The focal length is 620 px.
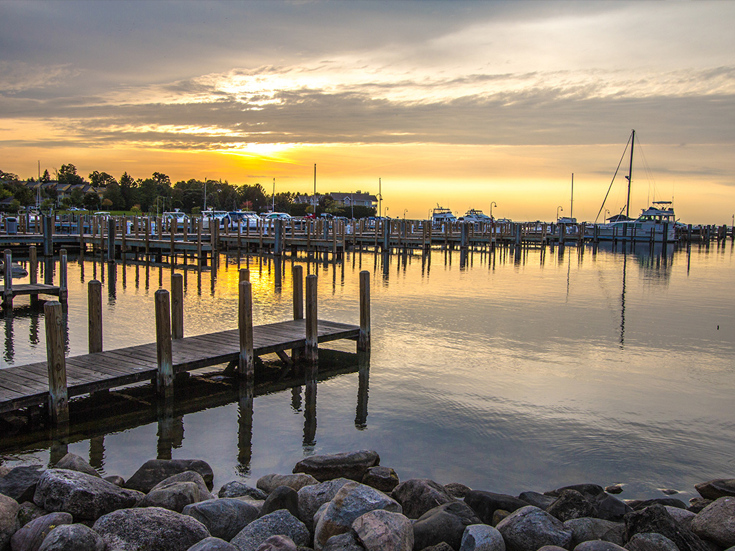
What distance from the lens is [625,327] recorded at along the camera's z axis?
20.5 metres

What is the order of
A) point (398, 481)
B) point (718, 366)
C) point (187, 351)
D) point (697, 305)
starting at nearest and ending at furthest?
point (398, 481), point (187, 351), point (718, 366), point (697, 305)

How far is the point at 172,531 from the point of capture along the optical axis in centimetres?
574

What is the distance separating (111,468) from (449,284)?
77.6 ft

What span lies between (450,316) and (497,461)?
503 inches

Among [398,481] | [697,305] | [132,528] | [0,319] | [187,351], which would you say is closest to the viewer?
[132,528]

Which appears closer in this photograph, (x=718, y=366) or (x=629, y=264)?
(x=718, y=366)

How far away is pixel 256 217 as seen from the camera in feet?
241

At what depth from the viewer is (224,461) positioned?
9.09 m

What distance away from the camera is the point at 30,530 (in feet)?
18.9

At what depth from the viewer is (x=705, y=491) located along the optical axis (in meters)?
8.12

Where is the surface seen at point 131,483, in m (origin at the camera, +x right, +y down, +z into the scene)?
(-2.89, 2.55, 7.60)

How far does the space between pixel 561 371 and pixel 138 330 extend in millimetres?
11567

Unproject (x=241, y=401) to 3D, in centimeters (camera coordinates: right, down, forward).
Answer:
(-236, 236, 1166)

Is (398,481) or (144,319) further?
(144,319)

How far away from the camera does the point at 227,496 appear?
7244 mm

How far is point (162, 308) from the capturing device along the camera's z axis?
10.5 meters

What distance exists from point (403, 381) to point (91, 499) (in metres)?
7.69

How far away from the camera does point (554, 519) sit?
629 centimetres

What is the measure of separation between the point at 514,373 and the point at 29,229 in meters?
53.8

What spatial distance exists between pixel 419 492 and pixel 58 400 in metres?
5.72

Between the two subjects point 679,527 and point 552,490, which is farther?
point 552,490

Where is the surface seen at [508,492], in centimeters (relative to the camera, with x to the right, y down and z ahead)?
(185, 285, 818)
